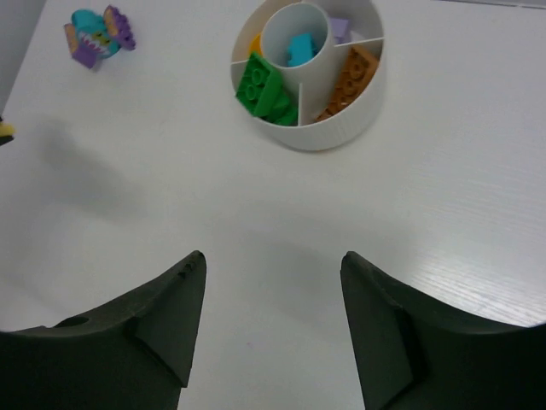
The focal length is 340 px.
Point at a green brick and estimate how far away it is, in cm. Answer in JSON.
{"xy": [260, 85], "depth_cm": 30.1}
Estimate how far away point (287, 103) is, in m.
0.329
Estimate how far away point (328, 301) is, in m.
0.354
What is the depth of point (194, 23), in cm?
47.6
